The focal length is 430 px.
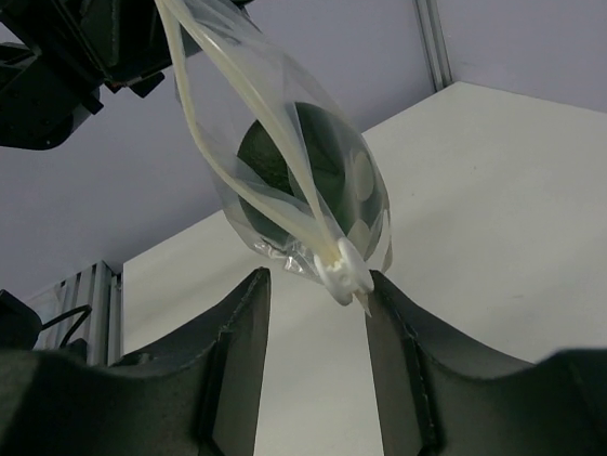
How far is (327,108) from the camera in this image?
0.518ft

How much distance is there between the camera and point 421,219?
52.7 centimetres

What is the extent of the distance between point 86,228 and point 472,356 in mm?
778

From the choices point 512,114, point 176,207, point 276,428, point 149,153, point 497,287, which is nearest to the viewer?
point 276,428

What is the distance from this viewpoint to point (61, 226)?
723 mm

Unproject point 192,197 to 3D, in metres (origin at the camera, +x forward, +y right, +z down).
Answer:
(0.780, -0.202, -0.055)

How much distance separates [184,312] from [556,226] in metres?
0.45

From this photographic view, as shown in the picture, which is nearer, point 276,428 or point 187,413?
point 187,413

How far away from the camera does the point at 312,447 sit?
34.7cm

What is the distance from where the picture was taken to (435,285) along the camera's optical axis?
1.419 feet

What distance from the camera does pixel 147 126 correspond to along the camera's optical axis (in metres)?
0.70

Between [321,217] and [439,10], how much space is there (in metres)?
0.78

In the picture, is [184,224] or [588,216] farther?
[184,224]

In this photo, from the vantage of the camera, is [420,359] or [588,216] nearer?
[420,359]

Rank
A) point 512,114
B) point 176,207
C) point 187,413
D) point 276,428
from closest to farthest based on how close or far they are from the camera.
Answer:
1. point 187,413
2. point 276,428
3. point 512,114
4. point 176,207

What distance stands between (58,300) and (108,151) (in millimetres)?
260

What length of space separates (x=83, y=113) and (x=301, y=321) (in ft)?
0.95

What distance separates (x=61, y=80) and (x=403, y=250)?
1.214 ft

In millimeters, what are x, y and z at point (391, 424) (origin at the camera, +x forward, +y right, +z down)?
(98, 21, 46)

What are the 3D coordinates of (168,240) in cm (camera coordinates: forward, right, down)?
(73.7, -23.2, 2.2)

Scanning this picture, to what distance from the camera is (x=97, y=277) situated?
2.376ft

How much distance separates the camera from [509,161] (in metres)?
0.55

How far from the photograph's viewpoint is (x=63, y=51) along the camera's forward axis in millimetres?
284
